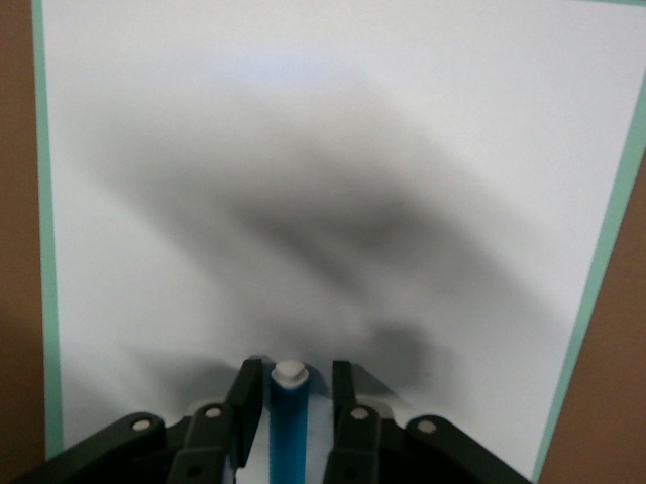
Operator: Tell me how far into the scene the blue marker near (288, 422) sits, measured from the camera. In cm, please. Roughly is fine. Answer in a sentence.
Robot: The blue marker near (288, 422) has a depth from the camera of 16 cm.
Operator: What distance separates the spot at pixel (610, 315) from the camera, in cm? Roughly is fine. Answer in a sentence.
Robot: The camera is separated from the spot at pixel (610, 315) by 15 cm.
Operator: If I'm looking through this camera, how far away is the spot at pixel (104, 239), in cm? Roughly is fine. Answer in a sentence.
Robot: The distance from the camera to the spot at pixel (104, 239) is 16 cm.
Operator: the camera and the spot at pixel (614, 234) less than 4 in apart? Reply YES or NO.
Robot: NO
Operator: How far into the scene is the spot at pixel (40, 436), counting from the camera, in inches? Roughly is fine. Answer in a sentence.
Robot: Along the camera's viewing axis, the spot at pixel (40, 436) is 7 in out.
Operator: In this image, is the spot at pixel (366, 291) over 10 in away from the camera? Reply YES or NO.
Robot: NO
